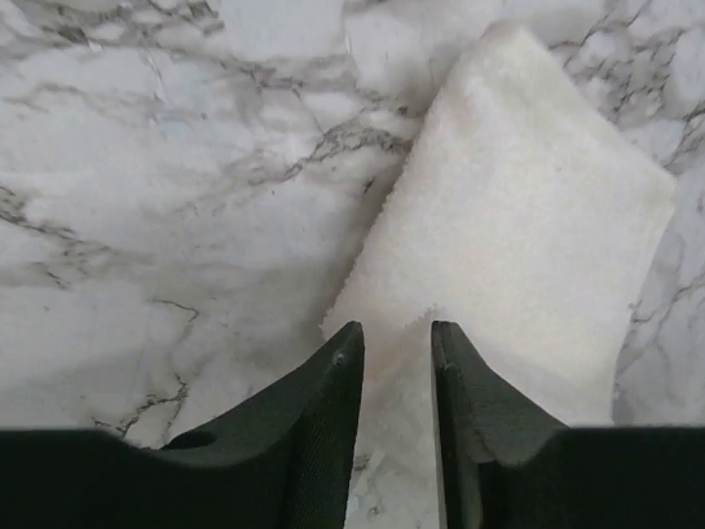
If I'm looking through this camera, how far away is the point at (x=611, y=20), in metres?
0.285 metres
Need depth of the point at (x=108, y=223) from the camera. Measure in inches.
7.7 inches
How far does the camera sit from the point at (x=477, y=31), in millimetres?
251 millimetres
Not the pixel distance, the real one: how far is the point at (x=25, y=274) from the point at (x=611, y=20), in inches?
11.5 inches
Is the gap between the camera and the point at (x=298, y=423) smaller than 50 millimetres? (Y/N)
N
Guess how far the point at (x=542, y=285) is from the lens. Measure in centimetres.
26.4 centimetres
